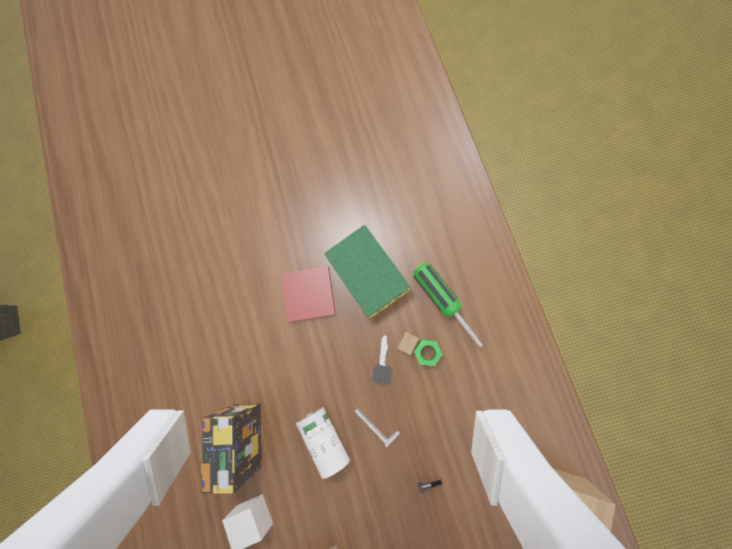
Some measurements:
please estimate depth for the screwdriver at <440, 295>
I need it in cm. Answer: Approximately 38 cm.
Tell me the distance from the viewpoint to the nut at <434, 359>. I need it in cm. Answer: 38 cm or so.
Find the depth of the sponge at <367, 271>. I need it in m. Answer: I'd say 0.39 m.
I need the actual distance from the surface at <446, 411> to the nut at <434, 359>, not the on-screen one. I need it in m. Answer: They're about 0.06 m apart.
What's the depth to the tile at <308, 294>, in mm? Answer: 420 mm, roughly.
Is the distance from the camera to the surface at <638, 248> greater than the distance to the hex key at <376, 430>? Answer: yes
